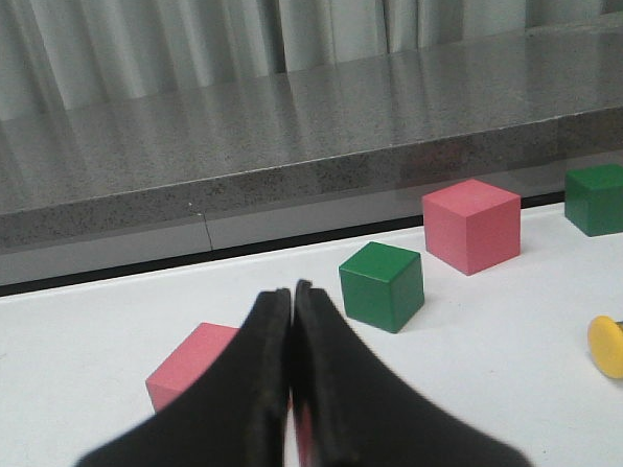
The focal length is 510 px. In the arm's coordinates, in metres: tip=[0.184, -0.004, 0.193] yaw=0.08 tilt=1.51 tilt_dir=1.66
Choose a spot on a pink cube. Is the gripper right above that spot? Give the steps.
Pink cube: pixel (470, 216)
Spot straight below the gripper: below the picture
Error right in the picture ≈ 0.142 m
Error up in the picture ≈ 0.302 m
Picture right, in the arm's axes = (cos(yaw), sin(yaw)) = (cos(0.08), sin(0.08)) = (0.997, 0.080)
Picture up, in the arm's axes = (-sin(yaw), cos(yaw)) = (-0.080, 0.997)
Move = error right × picture right + error up × picture up = 0.142 × (0.997, 0.080) + 0.302 × (-0.080, 0.997) = (0.117, 0.312) m
New position = tip + move = (0.184, -0.004) + (0.117, 0.312) = (0.301, 0.308) m
Distance to move = √(0.117² + 0.312²) = 0.333 m
Lined up (within 0.02 m)? 0.333 ≥ 0.02, so no
